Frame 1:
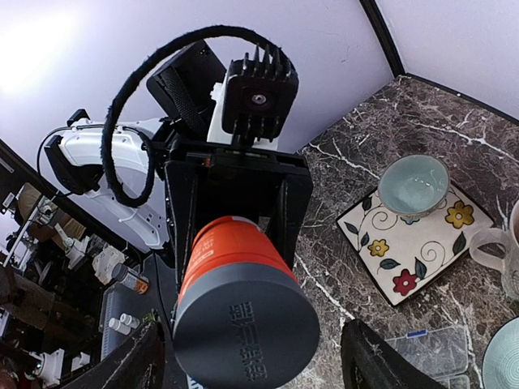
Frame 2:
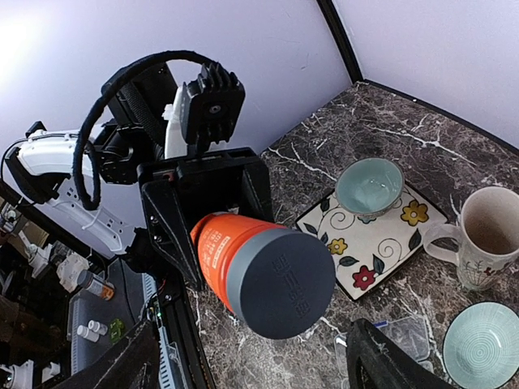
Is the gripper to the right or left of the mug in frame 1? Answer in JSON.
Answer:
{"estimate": "left"}
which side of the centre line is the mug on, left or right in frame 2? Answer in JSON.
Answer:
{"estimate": "right"}
